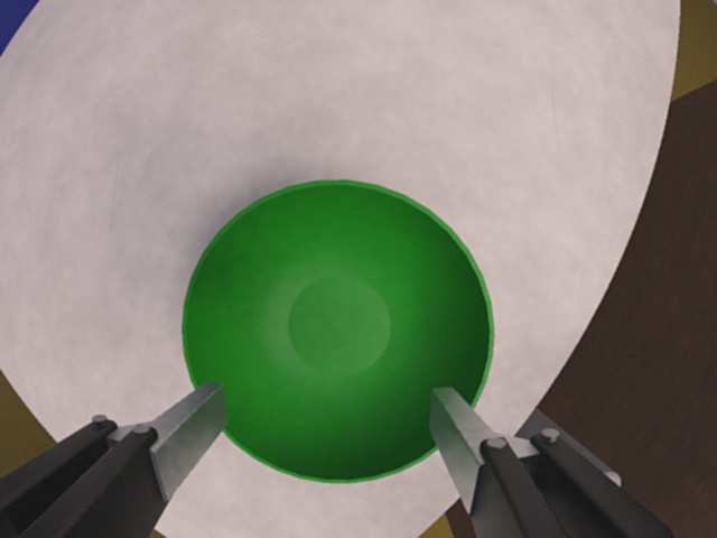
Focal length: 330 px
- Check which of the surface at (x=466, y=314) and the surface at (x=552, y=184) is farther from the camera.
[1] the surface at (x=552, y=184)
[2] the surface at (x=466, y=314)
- 1
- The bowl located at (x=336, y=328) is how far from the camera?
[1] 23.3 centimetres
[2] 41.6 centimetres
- 1
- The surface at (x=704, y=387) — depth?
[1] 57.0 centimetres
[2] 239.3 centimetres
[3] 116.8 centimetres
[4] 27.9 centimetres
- 4
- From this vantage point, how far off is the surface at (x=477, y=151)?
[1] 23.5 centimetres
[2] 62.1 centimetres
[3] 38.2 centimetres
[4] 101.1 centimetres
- 1
